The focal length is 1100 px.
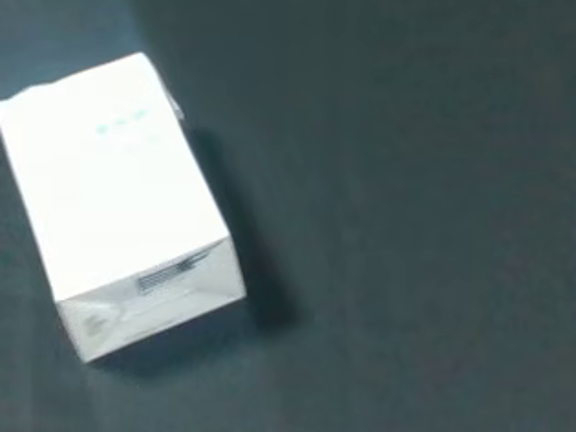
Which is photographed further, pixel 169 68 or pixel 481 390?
pixel 169 68

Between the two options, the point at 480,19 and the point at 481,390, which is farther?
the point at 480,19

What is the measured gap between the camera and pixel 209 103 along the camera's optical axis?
45.0 centimetres

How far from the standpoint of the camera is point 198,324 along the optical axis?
38.5 cm

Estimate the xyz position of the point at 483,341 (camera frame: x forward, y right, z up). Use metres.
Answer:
(0.373, 0.065, -0.042)

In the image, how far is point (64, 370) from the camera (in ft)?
1.239

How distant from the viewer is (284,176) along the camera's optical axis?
1.387 ft

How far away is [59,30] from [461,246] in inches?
8.16

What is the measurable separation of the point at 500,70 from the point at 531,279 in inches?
4.01

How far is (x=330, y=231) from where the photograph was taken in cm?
40.5

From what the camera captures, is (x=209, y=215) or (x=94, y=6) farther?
(x=94, y=6)

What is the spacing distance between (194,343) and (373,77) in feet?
0.460

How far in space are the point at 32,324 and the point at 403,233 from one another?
0.137 metres

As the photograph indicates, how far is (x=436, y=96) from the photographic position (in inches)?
17.43

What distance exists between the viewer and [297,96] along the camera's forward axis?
44.9 cm

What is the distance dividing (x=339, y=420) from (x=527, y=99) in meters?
0.157

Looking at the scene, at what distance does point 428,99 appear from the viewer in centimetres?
44.2

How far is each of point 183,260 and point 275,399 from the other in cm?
5.5

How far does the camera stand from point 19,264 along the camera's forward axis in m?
0.407

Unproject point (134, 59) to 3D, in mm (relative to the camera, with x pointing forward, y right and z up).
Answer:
(418, -59, 60)

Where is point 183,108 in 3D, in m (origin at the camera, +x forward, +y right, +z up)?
(0.449, -0.043, 0.044)
